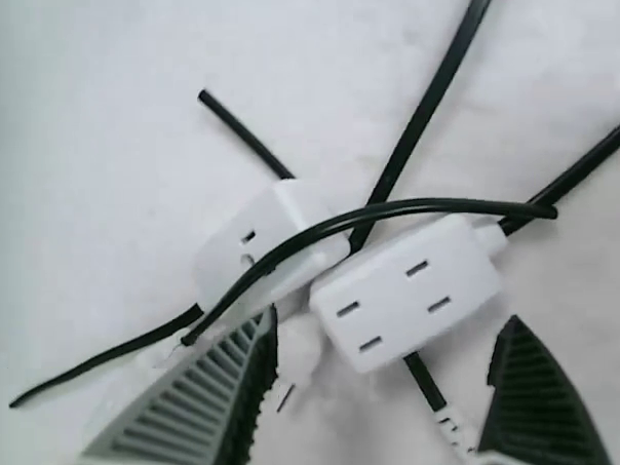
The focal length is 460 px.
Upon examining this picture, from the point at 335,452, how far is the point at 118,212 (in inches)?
5.31

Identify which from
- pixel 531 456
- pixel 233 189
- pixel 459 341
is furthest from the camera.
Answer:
pixel 233 189

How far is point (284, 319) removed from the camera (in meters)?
0.180

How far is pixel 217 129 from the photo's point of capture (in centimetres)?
18.2

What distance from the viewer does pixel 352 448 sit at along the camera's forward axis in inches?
7.02

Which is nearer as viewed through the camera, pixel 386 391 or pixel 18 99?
pixel 386 391

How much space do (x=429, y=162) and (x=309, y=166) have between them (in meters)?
0.043

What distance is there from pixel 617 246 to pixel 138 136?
17.9cm

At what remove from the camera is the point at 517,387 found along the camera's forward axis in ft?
0.312

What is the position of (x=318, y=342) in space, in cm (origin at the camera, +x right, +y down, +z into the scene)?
(0.3, 4.2, 17.8)

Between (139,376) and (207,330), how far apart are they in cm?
5.8

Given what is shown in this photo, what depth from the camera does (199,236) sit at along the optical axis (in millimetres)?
190

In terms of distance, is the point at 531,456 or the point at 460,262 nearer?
the point at 531,456

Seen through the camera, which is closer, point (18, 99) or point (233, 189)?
point (233, 189)

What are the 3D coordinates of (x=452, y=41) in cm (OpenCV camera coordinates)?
(4.5, -6.0, 14.7)

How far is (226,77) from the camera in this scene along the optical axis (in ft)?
0.582

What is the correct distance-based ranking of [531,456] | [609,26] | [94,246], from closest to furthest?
[531,456], [609,26], [94,246]

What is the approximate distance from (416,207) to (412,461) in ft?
0.316

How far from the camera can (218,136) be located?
0.596 ft

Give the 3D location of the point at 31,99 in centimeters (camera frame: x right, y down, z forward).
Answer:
(-12.8, -6.1, 21.2)

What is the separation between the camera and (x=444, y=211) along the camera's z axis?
5.52 inches

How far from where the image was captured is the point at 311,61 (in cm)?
16.6

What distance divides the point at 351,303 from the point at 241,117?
0.084 m
